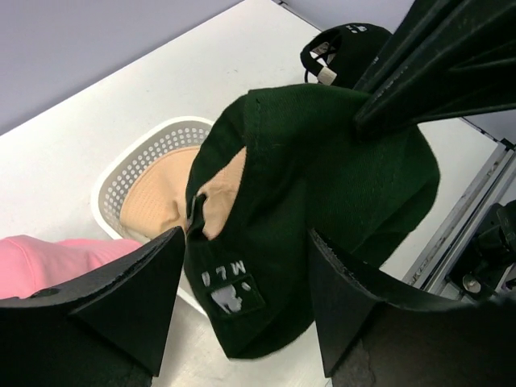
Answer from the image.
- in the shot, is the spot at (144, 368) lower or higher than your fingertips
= lower
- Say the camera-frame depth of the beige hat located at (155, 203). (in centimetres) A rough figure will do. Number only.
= 48
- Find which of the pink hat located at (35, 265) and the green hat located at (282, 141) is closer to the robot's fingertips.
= green hat
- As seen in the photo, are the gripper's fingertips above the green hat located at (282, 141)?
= no
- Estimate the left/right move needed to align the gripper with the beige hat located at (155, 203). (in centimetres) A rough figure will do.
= left: 15
